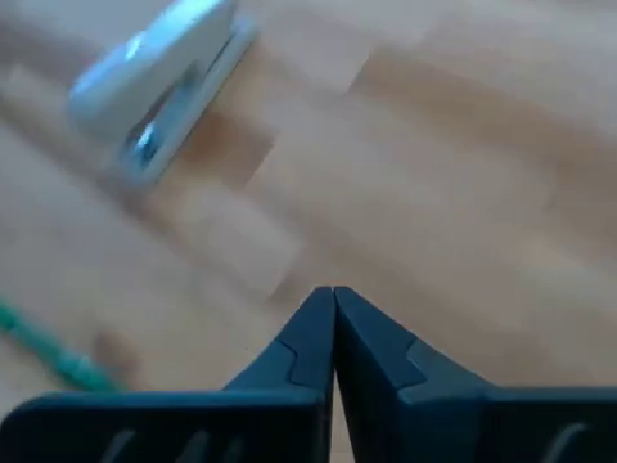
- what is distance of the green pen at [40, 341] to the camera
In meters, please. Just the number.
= 0.236
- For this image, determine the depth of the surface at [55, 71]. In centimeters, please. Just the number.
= 30.7
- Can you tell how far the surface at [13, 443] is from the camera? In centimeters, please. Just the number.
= 3.6
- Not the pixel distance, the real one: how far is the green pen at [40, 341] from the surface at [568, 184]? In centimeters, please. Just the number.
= 29.4
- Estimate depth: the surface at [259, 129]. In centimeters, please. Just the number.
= 24.9
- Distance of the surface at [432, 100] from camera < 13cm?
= no
